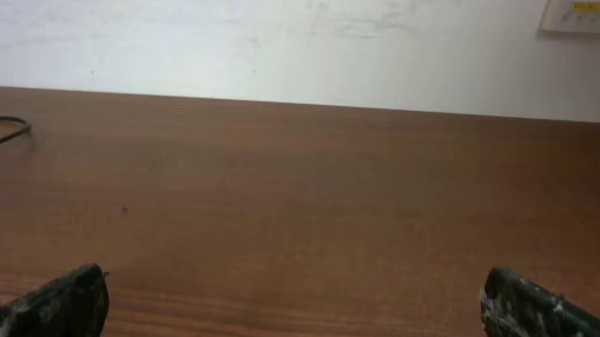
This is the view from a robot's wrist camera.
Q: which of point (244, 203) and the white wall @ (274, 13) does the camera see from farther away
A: Farther: the white wall @ (274, 13)
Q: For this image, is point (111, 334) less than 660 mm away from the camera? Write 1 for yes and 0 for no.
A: 1
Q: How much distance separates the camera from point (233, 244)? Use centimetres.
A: 34.7 cm or so.
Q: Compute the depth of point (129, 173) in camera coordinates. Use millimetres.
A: About 434 mm from the camera.
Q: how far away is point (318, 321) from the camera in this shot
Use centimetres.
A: 28.5 cm from the camera.
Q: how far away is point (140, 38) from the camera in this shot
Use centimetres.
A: It's about 57.8 cm away.
